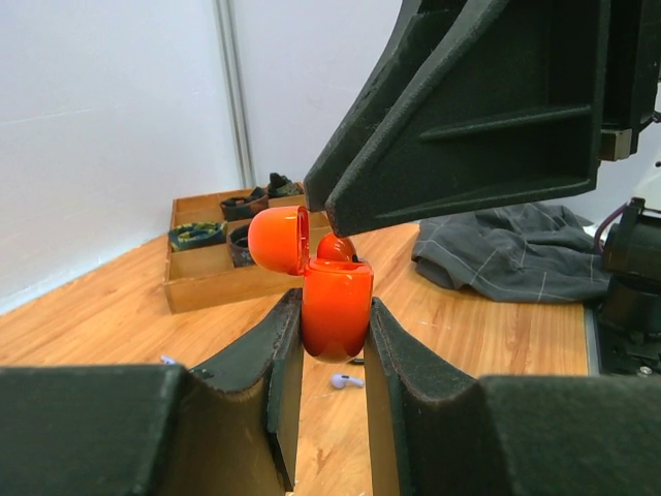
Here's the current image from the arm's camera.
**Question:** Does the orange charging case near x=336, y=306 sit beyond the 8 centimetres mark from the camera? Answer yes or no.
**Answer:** yes

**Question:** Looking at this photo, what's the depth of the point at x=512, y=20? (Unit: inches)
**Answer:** 4.4 inches

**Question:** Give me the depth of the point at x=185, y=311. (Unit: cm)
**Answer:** 53.7 centimetres

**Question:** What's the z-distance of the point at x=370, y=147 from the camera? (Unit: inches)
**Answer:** 4.5 inches

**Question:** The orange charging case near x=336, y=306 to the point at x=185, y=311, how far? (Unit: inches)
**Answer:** 18.7 inches

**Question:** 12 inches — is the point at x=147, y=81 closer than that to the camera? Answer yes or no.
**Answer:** no

